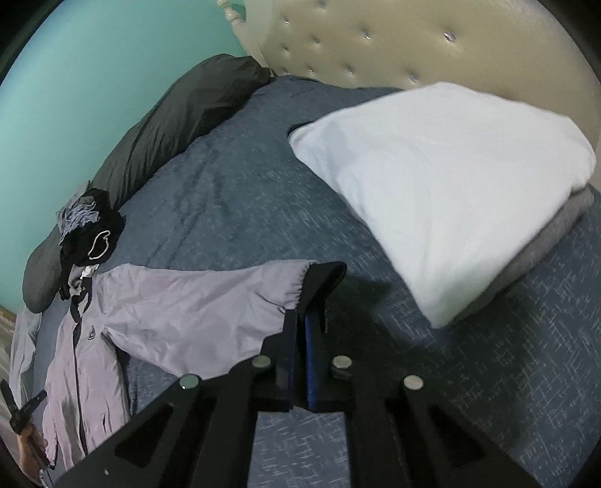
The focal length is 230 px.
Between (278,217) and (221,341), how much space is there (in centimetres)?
17.0

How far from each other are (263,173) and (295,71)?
53.2 cm

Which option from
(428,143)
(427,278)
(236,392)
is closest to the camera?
(236,392)

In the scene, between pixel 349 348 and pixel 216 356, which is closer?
pixel 349 348

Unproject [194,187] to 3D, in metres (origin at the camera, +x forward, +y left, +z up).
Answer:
(0.484, 0.246, 0.159)

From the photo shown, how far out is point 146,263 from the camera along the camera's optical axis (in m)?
0.401

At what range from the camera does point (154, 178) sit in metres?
0.714

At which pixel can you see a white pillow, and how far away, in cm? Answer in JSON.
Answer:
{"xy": [443, 180], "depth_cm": 11.9}

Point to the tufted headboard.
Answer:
(375, 41)

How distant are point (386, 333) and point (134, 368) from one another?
1.206 ft

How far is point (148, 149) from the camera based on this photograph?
0.651 metres

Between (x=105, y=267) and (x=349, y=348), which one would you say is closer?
(x=349, y=348)

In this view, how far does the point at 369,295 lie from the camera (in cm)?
19.0

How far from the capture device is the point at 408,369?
13.8 cm

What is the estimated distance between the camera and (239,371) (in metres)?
0.073

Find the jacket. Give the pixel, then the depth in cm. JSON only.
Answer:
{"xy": [180, 311], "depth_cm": 26.2}

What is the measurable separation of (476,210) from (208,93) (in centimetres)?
86.2

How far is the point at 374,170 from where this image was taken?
0.505 ft

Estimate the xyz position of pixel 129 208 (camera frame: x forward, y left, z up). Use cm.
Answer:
(67.9, 64.0, 17.6)

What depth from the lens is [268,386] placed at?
7.0cm
